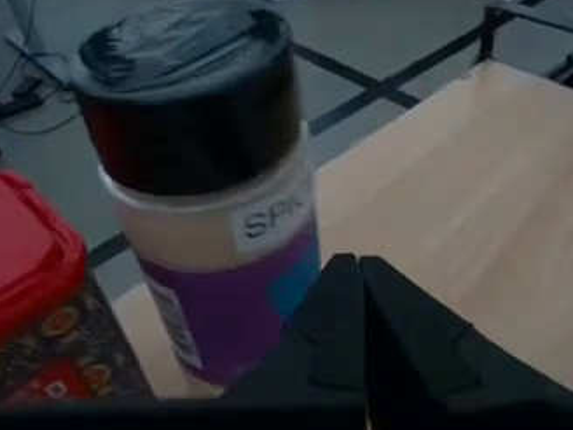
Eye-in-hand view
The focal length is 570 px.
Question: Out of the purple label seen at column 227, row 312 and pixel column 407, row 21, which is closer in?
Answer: purple label seen at column 227, row 312

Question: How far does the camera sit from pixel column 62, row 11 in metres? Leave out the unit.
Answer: 2.879

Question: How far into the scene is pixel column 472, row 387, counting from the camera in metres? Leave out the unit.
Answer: 0.060

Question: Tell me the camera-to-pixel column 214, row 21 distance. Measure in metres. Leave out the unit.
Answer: 0.113

